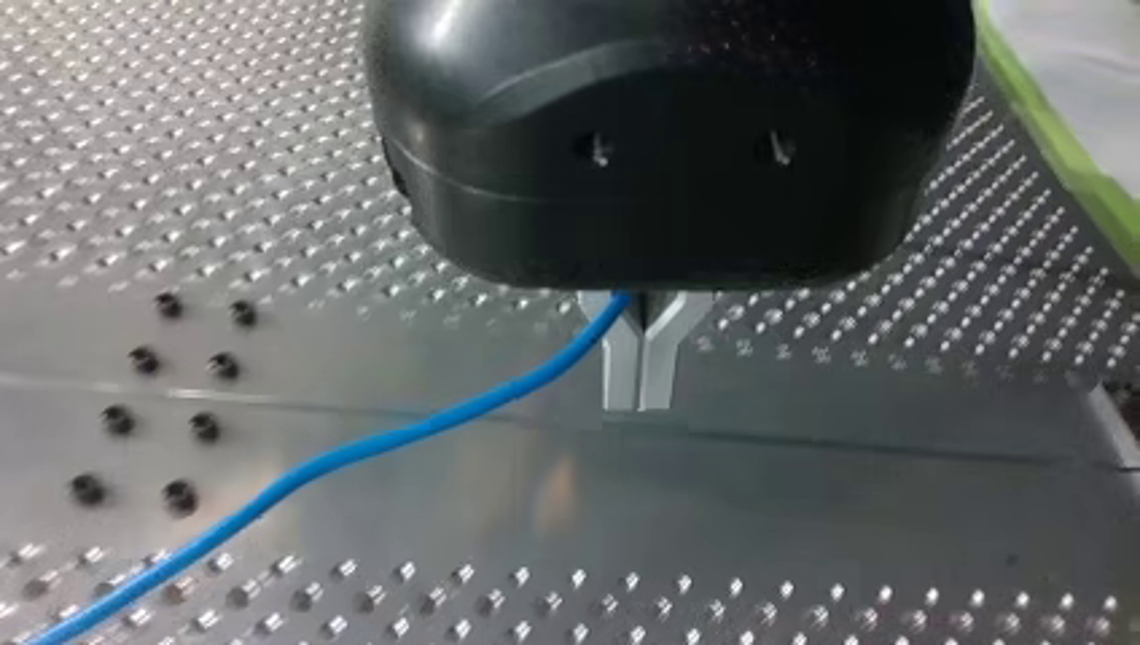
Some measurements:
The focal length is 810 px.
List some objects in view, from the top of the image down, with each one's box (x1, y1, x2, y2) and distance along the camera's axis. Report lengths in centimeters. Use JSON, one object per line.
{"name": "small black bolt", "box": [153, 293, 183, 320], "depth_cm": 34.1}
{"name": "small black bolt", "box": [231, 301, 258, 328], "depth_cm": 34.6}
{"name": "small black bolt", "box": [129, 347, 161, 376], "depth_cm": 31.8}
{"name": "small black bolt", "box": [207, 352, 239, 379], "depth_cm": 32.5}
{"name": "small black bolt", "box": [102, 406, 134, 435], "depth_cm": 29.8}
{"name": "small black bolt", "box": [188, 411, 220, 443], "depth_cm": 30.5}
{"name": "small black bolt", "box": [70, 473, 108, 505], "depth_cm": 27.9}
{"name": "small black bolt", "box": [161, 478, 196, 516], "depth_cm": 28.4}

